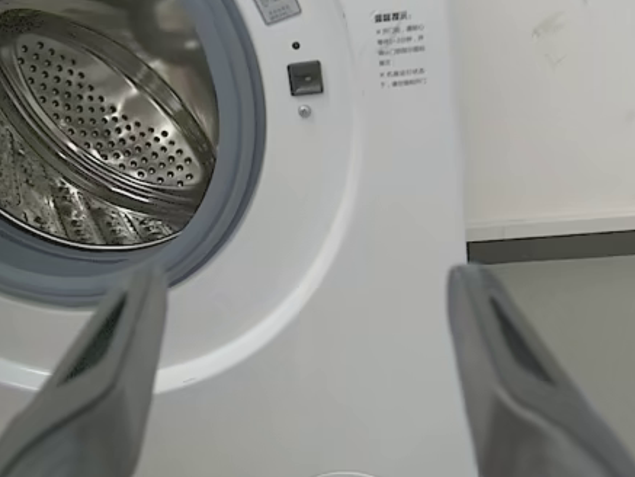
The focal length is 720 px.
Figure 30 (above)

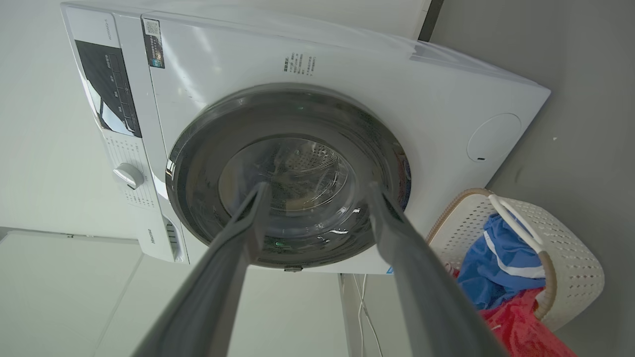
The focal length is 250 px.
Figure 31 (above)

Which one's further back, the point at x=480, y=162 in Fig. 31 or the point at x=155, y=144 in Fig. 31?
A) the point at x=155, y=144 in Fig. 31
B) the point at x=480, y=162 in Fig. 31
B)
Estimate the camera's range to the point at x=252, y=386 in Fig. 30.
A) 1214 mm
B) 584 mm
B)
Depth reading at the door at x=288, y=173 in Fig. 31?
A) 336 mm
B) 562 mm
B)
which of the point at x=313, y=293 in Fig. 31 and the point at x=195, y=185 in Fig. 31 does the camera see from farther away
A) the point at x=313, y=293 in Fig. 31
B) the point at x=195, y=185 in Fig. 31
A)
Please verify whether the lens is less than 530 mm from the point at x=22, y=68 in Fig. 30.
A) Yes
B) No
B)
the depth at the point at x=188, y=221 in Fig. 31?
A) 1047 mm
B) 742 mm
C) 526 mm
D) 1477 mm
C)
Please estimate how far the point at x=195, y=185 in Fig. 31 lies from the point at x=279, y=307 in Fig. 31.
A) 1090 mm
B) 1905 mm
A)
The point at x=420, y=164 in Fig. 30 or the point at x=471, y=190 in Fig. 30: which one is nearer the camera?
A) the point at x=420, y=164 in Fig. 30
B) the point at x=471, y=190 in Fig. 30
A)
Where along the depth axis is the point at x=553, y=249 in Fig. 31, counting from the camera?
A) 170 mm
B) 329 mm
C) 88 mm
B)
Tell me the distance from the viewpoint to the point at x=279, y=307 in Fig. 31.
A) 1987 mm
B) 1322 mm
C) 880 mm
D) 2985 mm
B)
